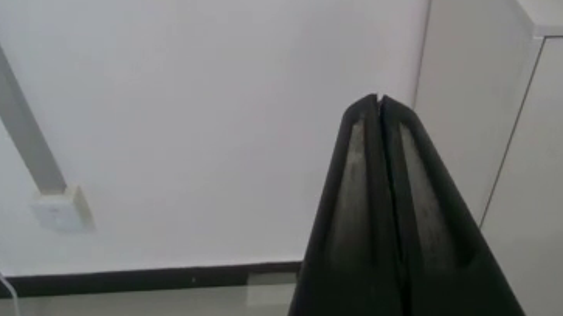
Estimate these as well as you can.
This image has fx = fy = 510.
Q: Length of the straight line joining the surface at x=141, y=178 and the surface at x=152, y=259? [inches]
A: 10.4 inches
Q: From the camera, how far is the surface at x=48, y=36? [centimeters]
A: 76.3 centimeters
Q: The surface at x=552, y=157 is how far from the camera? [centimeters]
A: 48.5 centimeters
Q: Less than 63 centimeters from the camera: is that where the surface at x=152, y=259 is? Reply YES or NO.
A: NO
